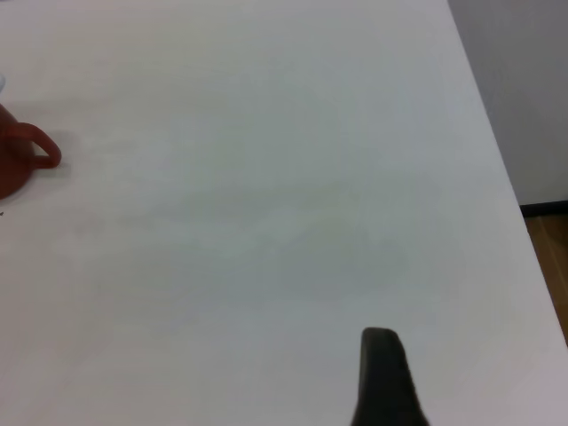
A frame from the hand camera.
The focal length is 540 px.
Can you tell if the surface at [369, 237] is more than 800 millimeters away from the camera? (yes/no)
no

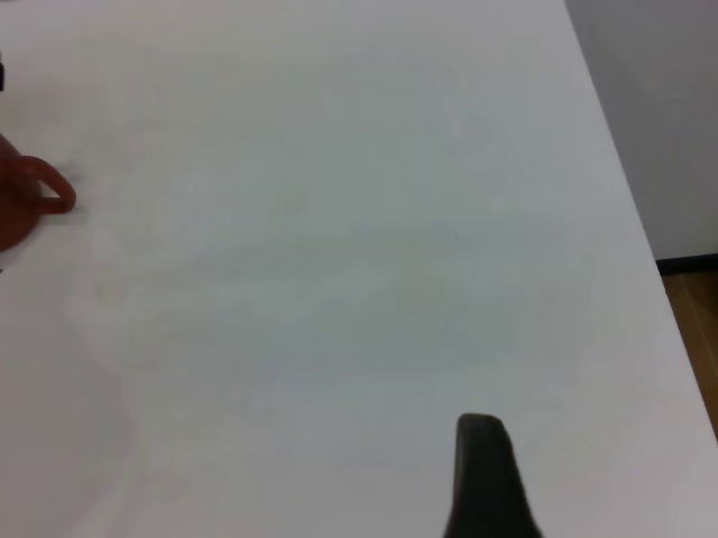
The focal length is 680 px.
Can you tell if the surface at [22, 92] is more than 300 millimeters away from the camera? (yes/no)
yes

